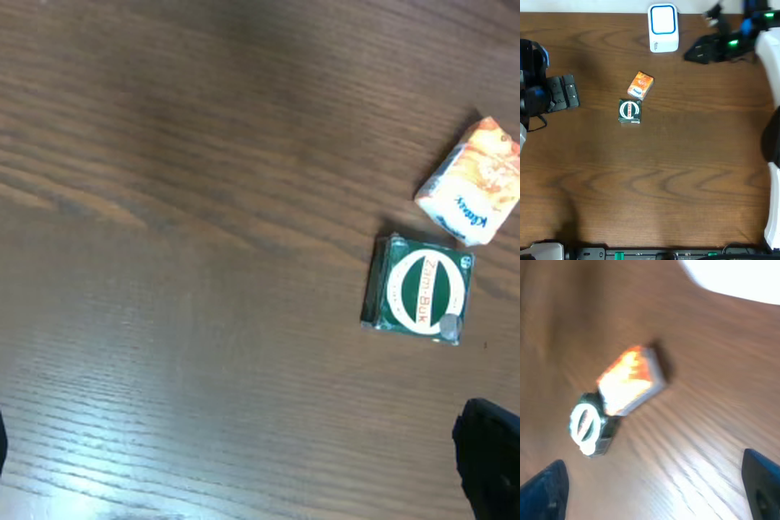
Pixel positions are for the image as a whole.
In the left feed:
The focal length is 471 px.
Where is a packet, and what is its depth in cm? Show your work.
Pixel: (481, 179)
Endpoints: (443, 228), (515, 143)
Apparent span = sqrt((515 - 443)^2 + (228 - 143)^2) = 111 px
Actual span ≈ 7.6 cm
Distance = focal length * actual span / apparent span = 471 * 7.6 / 111 = 32.2 cm
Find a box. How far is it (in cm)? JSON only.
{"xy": [420, 289], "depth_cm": 31.0}
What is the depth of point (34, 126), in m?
0.31
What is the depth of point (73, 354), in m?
0.30
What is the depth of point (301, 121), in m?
0.33
